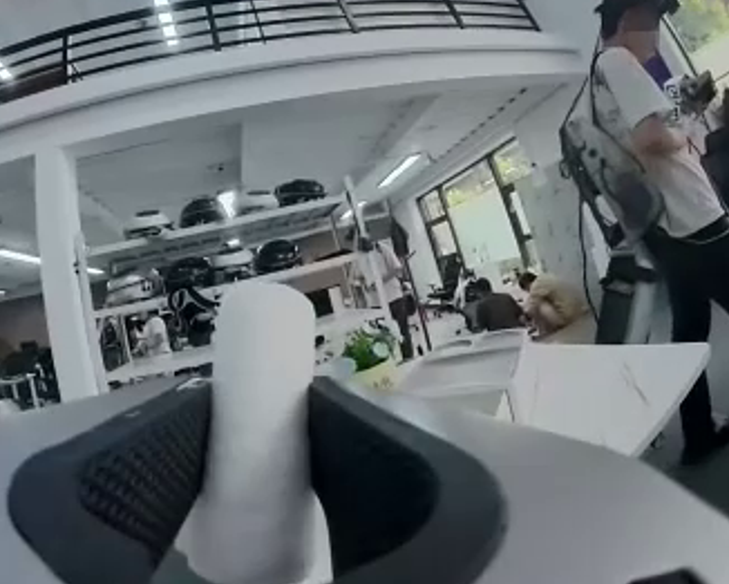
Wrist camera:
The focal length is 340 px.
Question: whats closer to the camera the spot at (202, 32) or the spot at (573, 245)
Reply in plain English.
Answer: Pretty sure it's the spot at (202, 32).

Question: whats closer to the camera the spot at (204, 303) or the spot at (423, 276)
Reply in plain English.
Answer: Pretty sure it's the spot at (204, 303).

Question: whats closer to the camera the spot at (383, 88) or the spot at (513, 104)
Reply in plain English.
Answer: Pretty sure it's the spot at (383, 88).

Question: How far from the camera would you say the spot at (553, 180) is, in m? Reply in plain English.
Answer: I'd estimate 3.87 m.

